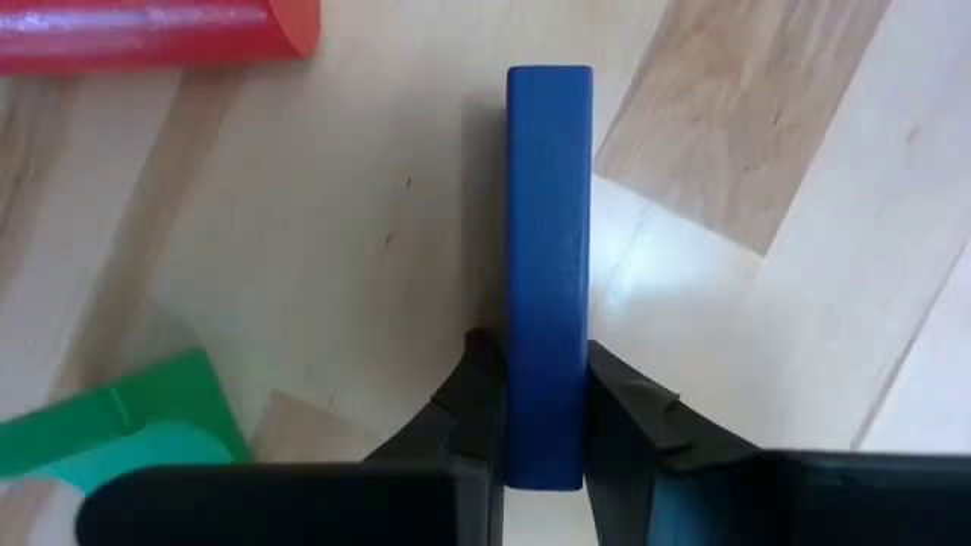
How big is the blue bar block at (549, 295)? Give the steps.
True span ~ 7.4 cm
Edge pixels: (549, 67), (549, 489)
Span in the image = 489 - 67 = 422 px
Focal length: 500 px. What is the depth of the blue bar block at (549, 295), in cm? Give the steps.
Depth = focal length * true span / span in the image = 500 * 7.4 / 422 = 8.8 cm
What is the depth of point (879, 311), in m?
0.116
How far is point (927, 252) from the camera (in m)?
0.115
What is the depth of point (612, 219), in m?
0.109
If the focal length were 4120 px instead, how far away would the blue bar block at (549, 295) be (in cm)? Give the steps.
Depth = focal length * true span / span in the image = 4120 * 7.4 / 422 = 72.2 cm
